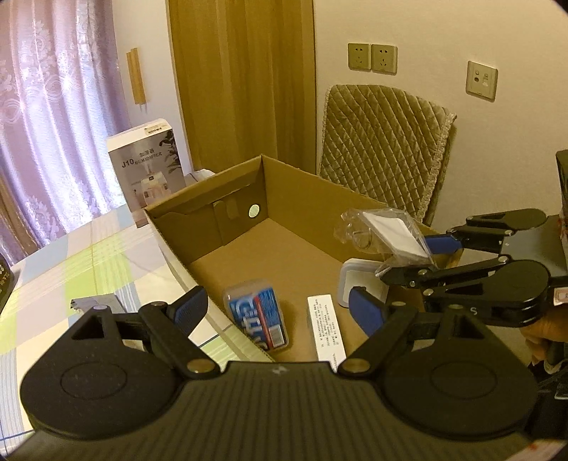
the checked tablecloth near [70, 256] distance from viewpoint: 44.1 cm
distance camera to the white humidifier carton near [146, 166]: 45.5 cm
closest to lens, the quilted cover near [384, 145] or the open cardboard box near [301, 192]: the open cardboard box
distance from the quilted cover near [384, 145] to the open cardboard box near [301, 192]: 44.3 cm
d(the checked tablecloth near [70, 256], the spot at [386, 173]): 84.5 cm
